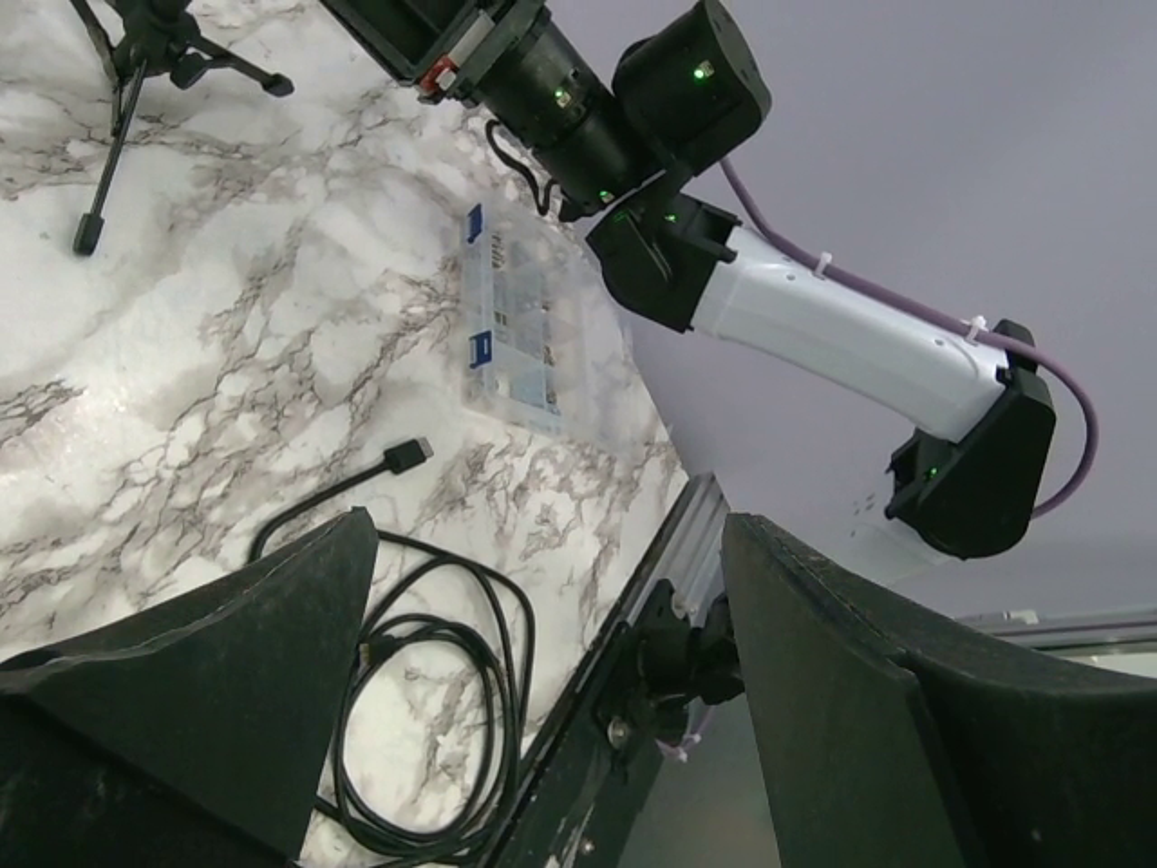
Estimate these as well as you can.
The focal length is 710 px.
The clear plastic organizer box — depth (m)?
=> 0.675 m.
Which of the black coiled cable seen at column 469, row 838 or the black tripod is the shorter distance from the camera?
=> The black tripod.
